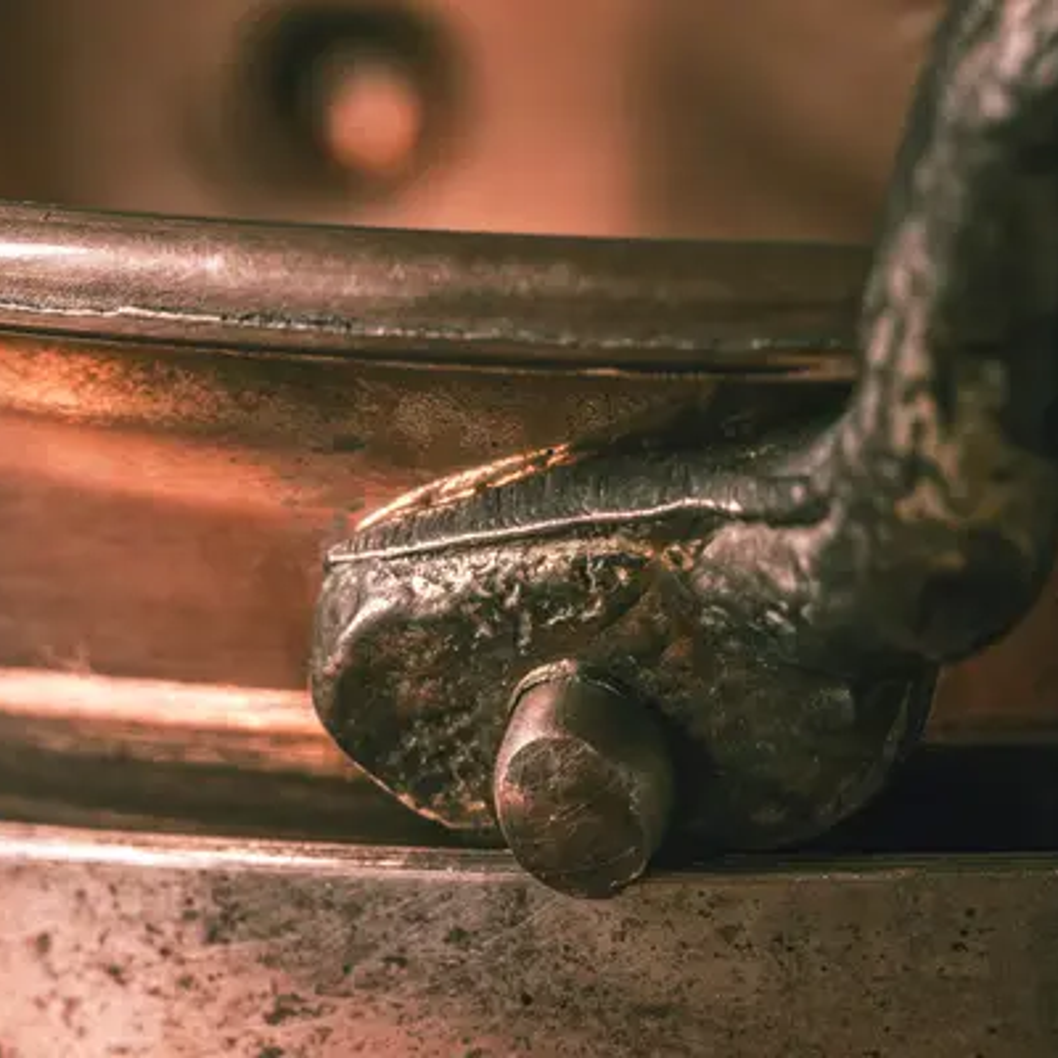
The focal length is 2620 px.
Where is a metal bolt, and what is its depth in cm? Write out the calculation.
Location: (583, 784)
Edge pixels: (564, 665), (599, 895)
Span in pixels = sqrt((599 - 564)^2 + (895 - 665)^2) = 233 px
Actual span: about 1.2 cm
Distance from the camera = focal length * actual span / span in pixels = 2620 * 1.2 / 233 = 13.5 cm
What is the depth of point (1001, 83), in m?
0.118
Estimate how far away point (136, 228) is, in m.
0.135
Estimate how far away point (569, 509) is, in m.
0.136
